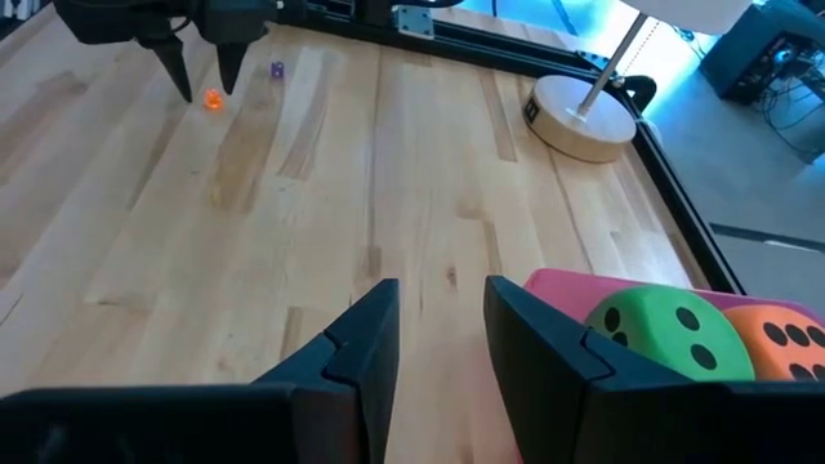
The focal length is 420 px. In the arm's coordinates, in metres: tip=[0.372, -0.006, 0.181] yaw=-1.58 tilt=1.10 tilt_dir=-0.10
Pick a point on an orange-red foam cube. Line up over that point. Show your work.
Orange-red foam cube: pixel (785, 340)
Where the gripper would land: below the picture
Offset right in the picture ~ 0.270 m
Offset up in the picture ~ 0.073 m
Picture right, in the arm's axes = (cos(yaw), sin(yaw)) = (cos(-1.58), sin(-1.58)) = (-0.009, -1.000)
Picture up, in the arm's axes = (-sin(yaw), cos(yaw)) = (1.000, -0.009)
Move = offset right * picture right + offset up * picture up = 0.270 * (-0.009, -1.000) + 0.073 * (1.000, -0.009) = (0.071, -0.271) m
Goal = tip + move = (0.372, -0.006) + (0.071, -0.271) = (0.443, -0.277) m
Length of the move = sqrt(0.071**2 + (-0.271)**2) = 0.280 m
Lined up before moving (within 0.02 m)? 0.280 >= 0.02, so no
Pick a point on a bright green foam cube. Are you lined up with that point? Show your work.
Bright green foam cube: pixel (660, 338)
Where the gripper would land: below the picture
Offset right in the picture ~ 0.169 m
Offset up in the picture ~ 0.065 m
Picture right, in the arm's axes = (cos(yaw), sin(yaw)) = (cos(-1.58), sin(-1.58)) = (-0.009, -1.000)
Picture up, in the arm's axes = (-sin(yaw), cos(yaw)) = (1.000, -0.009)
Move = offset right * picture right + offset up * picture up = 0.169 * (-0.009, -1.000) + 0.065 * (1.000, -0.009) = (0.063, -0.170) m
Goal = tip + move = (0.372, -0.006) + (0.063, -0.170) = (0.435, -0.176) m
Length of the move = sqrt(0.063**2 + (-0.170)**2) = 0.181 m
Lined up (within 0.02 m)? 0.181 >= 0.02, so no
